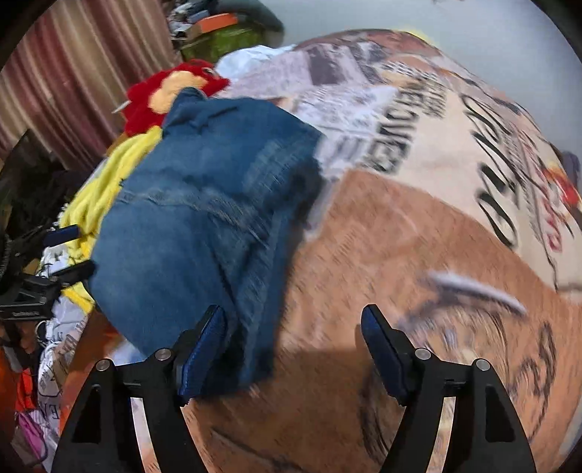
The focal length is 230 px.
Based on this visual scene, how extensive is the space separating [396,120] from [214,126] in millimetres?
204

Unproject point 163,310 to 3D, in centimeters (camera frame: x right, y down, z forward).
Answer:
(-8.0, 4.5, 12.2)

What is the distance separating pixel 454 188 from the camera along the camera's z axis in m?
0.169

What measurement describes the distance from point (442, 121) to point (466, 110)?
2.75 inches

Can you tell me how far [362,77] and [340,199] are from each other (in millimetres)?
346

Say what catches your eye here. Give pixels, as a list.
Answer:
- striped curtain (79, 81)

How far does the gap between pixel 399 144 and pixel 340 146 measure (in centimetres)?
6.5

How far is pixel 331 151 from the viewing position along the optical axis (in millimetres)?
238

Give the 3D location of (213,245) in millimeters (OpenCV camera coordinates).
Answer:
(-51, 6, 144)

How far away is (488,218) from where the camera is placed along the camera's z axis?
0.148m

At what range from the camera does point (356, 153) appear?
223mm

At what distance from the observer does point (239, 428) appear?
0.112 metres

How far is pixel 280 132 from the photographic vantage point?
173 mm

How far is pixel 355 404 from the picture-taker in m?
0.114

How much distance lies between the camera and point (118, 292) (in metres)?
0.126

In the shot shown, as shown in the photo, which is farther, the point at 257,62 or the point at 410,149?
the point at 257,62

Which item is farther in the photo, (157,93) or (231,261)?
(157,93)

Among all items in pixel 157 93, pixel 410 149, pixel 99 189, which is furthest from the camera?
pixel 157 93
